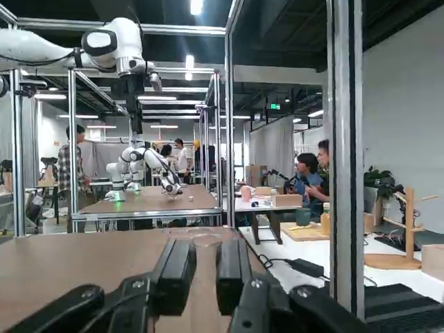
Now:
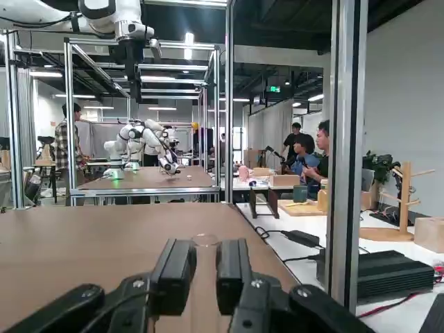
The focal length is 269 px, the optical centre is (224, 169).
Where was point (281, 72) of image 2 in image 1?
[281, 89]
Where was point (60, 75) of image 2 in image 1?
[64, 97]
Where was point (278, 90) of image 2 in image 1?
[278, 107]
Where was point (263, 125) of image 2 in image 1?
[265, 141]
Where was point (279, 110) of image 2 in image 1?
[280, 126]
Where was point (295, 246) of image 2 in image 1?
[299, 276]
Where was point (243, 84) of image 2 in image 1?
[244, 102]
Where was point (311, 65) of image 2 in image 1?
[310, 83]
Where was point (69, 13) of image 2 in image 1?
[73, 49]
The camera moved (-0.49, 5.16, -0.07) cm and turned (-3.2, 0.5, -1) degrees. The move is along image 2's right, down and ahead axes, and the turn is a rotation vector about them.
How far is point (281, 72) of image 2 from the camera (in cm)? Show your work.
Match in image 1: (281, 89)
Lens distortion: small
Corrected for the turn = (281, 89) rotated by (3.2, -0.5, 1) degrees = (281, 74)
Disparity in y = 74 - 72 = 2 px, too small to triangulate
Depth by eye ≈ 644.3 cm
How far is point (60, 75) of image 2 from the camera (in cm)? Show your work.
Match in image 1: (64, 97)
Lens distortion: small
Corrected for the turn = (64, 97) rotated by (3.2, -0.5, 1) degrees = (59, 77)
Disparity in y = 77 - 75 = 2 px, too small to triangulate
Depth by eye ≈ 589.4 cm
